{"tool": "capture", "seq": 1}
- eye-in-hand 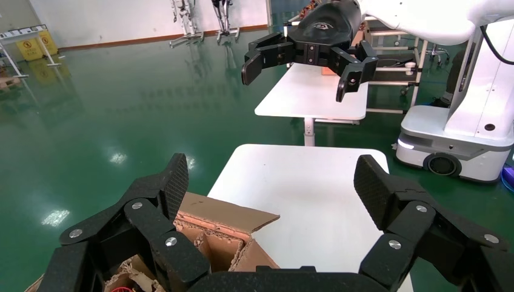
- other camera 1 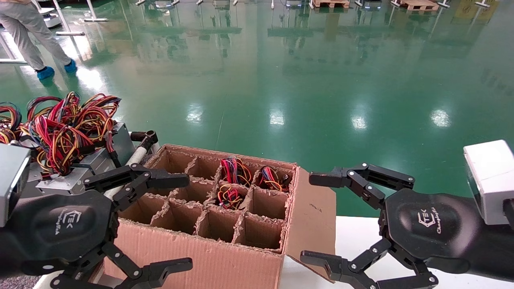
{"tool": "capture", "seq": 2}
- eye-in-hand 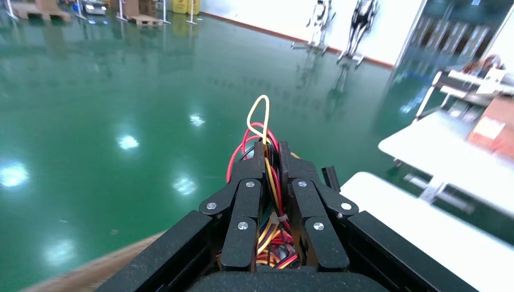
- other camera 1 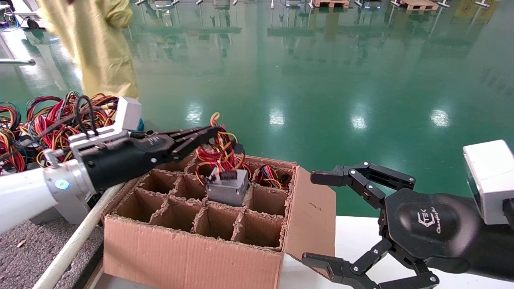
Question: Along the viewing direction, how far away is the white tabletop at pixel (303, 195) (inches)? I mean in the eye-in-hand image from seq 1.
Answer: 32.8

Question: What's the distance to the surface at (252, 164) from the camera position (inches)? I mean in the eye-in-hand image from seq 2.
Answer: 5.6

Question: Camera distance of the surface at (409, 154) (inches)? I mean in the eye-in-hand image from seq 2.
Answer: 49.1

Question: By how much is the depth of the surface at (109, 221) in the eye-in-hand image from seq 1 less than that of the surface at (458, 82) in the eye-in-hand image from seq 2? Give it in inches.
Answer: 74.8

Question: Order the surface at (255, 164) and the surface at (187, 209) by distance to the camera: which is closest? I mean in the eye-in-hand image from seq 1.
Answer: surface at (187, 209)

